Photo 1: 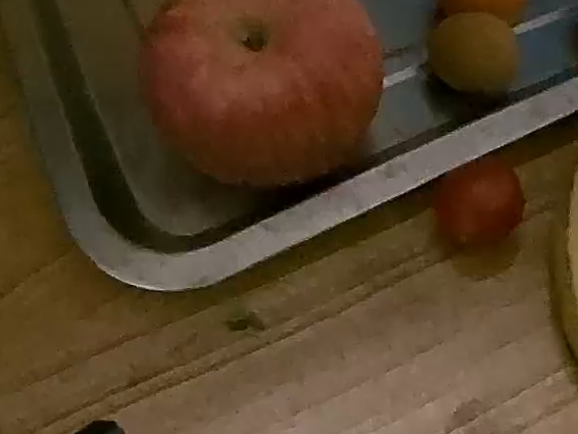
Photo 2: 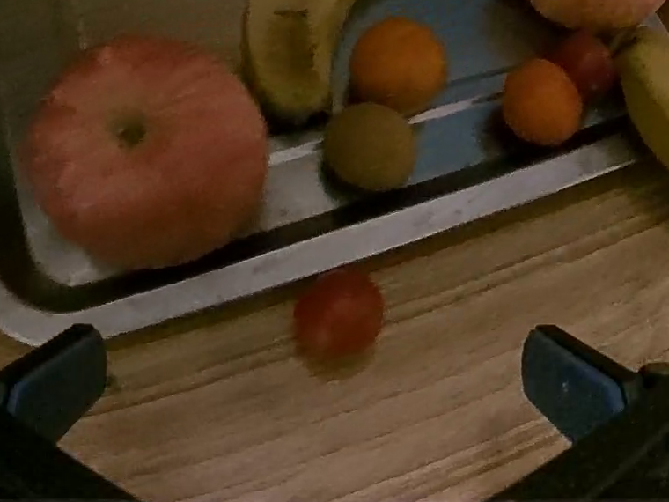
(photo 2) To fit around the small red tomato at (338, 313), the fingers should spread 2.5 cm.
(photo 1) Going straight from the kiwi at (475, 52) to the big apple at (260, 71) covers 7.5 cm.
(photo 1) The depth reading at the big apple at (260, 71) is 17.8 cm.
